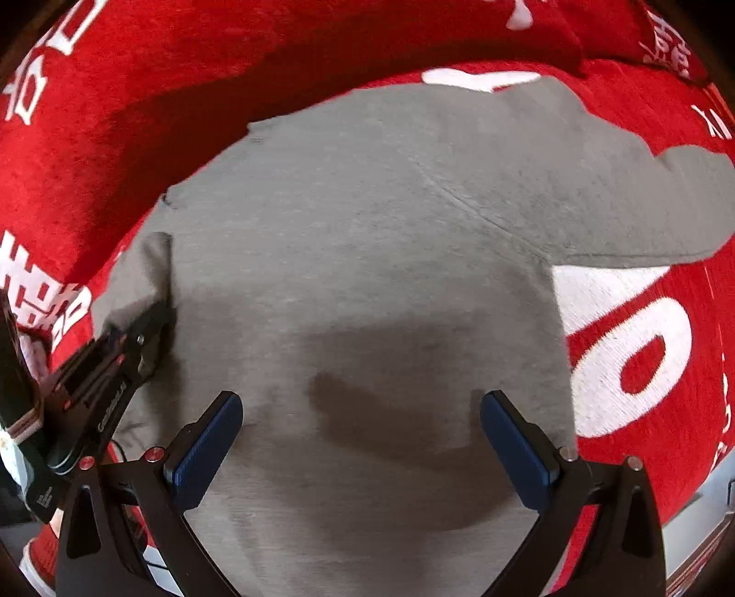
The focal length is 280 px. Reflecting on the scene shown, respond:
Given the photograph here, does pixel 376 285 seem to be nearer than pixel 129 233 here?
Yes

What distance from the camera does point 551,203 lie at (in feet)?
0.437

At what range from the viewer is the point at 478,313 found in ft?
0.435

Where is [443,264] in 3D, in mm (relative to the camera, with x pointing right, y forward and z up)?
(44, 144, 25)

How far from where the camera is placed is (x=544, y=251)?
131 mm

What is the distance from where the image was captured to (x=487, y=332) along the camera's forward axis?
0.129 metres

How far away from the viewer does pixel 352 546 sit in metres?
0.114

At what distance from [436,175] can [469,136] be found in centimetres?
4.5

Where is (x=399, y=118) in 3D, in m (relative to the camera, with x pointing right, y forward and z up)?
(0.029, 0.175, 0.145)

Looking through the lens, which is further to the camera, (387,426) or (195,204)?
(195,204)

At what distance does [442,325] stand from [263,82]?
252 mm

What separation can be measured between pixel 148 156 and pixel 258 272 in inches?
8.59

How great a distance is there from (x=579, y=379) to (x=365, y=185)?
172mm

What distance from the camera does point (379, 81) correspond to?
0.674 ft

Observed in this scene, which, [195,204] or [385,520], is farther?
[195,204]

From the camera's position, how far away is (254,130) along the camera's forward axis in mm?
217

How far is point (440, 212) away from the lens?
0.152 m

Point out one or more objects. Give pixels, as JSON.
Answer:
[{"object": "red blanket", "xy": [624, 99]}]
